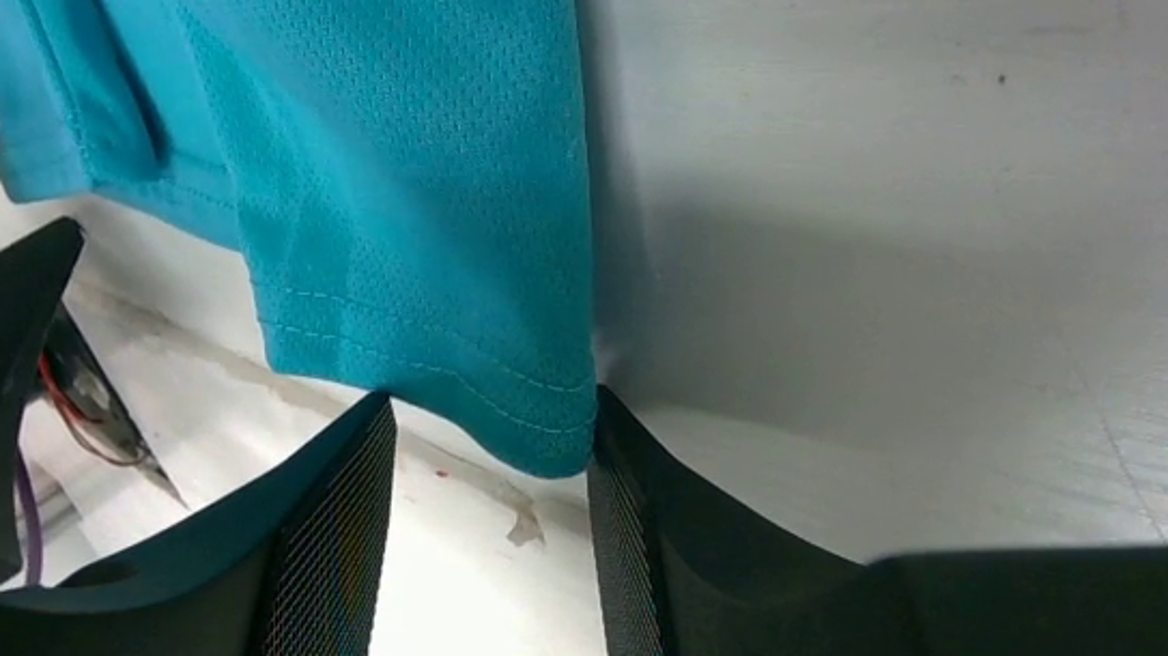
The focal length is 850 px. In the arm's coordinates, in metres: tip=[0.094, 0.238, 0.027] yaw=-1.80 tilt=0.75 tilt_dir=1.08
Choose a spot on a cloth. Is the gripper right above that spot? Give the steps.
Cloth: pixel (257, 7)
Spot straight below the gripper: (487, 405)
Error right in the picture ≈ -0.031 m
Error up in the picture ≈ 0.067 m
Picture right, in the arm's axes = (cos(yaw), sin(yaw)) = (cos(-1.80), sin(-1.80)) = (-0.227, -0.974)
Picture up, in the arm's axes = (-sin(yaw), cos(yaw)) = (0.974, -0.227)
Move = error right × picture right + error up × picture up = -0.031 × (-0.227, -0.974) + 0.067 × (0.974, -0.227) = (0.072, 0.015) m
New position = tip + move = (0.094, 0.238) + (0.072, 0.015) = (0.166, 0.253) m
Length of the move = √(0.072² + 0.015²) = 0.074 m
Lined up (within 0.02 m)? 0.074 ≥ 0.02, so no
